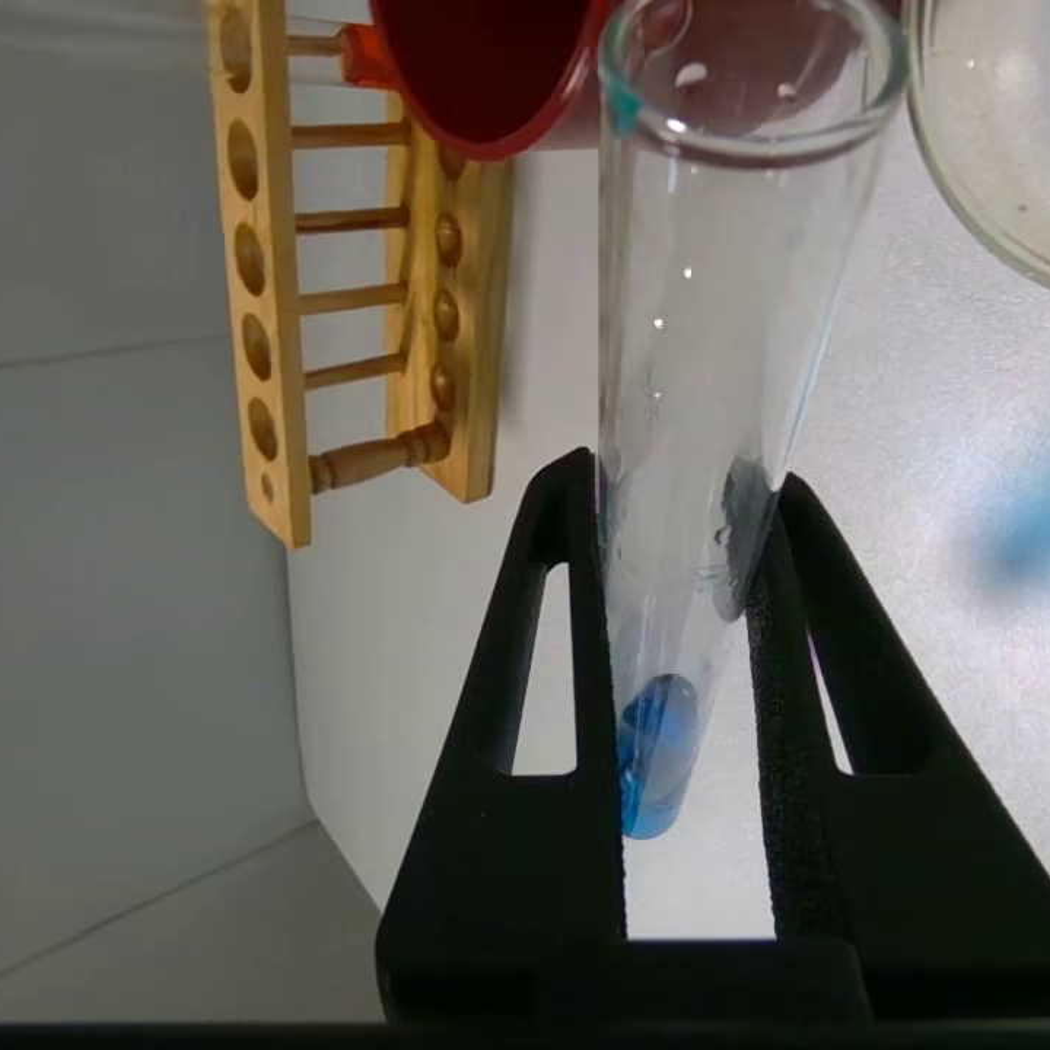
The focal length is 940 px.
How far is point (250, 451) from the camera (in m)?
0.340
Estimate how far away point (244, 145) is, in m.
0.282
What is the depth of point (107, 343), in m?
0.501
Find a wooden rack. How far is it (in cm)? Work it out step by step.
Position in the image: (445, 213)
Edges: (228, 276), (506, 256)
Size in the image = √((506 - 228)² + (276 - 256)²) = 279 px
Physical size ≈ 9.4 cm
Depth = focal length · physical size / size in the image = 940 · 9.4 / 279 = 31.7 cm
